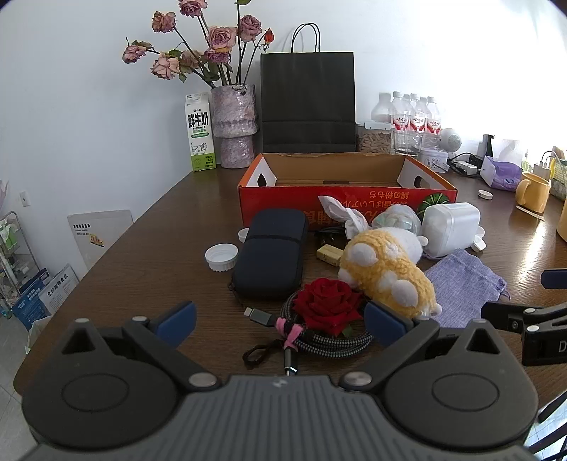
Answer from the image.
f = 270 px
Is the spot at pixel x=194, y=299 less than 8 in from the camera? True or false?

False.

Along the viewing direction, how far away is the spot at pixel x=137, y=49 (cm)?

48.8 cm from the camera.

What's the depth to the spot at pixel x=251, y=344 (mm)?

Depth: 219 mm.

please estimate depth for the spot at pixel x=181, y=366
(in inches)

2.5 in.

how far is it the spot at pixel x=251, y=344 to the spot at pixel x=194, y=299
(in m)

~0.091 m

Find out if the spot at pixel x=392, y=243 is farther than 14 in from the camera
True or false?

False.

